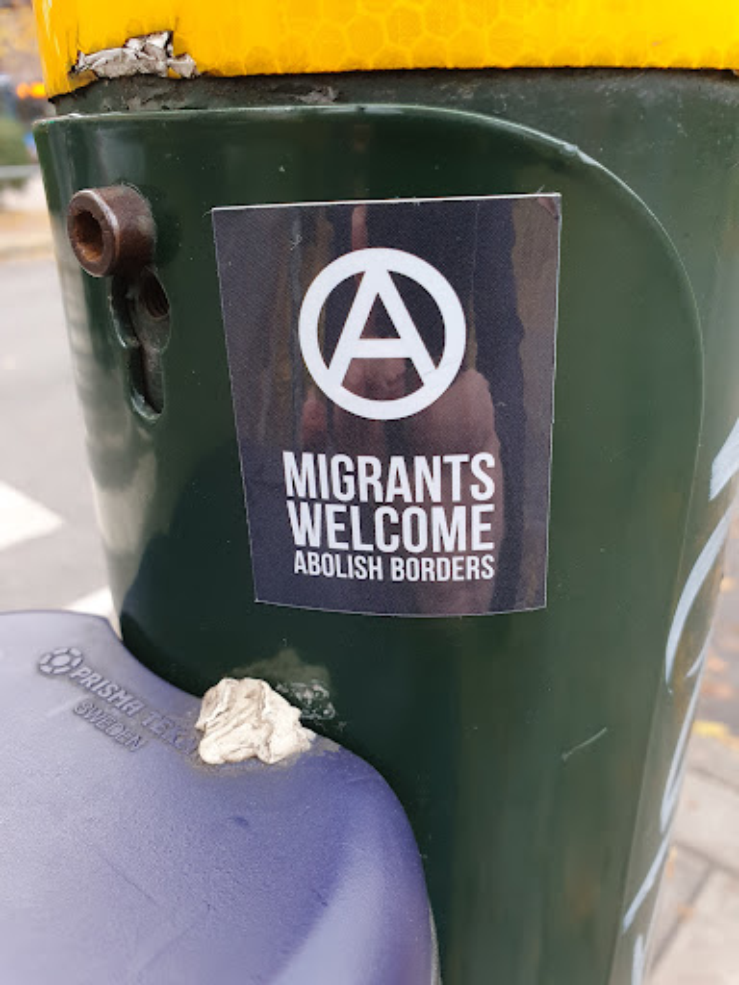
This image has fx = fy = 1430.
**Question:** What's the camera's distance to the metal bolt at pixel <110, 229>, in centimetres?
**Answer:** 22.6 cm

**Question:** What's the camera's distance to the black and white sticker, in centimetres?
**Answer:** 22.3 cm

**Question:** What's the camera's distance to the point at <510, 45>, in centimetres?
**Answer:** 21.0 cm

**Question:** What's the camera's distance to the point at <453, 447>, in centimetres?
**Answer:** 22.6 cm

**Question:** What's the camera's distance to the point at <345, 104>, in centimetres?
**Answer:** 21.3 cm

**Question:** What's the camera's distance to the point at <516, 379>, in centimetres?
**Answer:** 22.3 cm

